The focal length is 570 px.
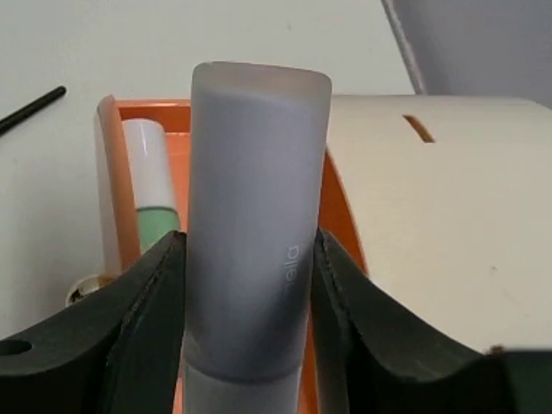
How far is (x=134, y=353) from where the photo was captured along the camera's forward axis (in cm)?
8.9

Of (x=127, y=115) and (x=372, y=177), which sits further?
(x=127, y=115)

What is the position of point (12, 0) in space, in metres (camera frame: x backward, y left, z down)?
(-0.500, 0.237, -0.185)

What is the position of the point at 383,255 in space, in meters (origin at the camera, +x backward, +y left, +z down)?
(-0.227, -0.043, 0.019)

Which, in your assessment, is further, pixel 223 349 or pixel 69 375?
pixel 223 349

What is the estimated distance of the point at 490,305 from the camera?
0.239 metres

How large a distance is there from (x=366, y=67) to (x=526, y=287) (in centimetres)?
40.8

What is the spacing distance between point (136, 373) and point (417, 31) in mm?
627

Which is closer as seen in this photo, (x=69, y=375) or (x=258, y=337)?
(x=69, y=375)

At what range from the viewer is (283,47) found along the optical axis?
58.3cm

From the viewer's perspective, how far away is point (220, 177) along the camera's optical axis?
0.126 m

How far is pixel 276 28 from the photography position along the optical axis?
0.590 meters

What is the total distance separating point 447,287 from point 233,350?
12.6cm

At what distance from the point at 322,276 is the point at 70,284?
353mm

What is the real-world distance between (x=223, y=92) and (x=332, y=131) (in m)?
0.140

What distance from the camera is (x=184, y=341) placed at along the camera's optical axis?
0.146 meters

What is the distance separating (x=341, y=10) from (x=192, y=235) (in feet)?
1.811

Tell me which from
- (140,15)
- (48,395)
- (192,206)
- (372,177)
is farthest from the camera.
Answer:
(140,15)

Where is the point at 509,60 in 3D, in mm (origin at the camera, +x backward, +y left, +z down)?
(-531, -220, -138)

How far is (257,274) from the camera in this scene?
131 mm

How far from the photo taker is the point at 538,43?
500 millimetres

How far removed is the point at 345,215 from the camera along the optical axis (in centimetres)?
23.3

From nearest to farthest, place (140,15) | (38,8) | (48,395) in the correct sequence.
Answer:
(48,395)
(38,8)
(140,15)
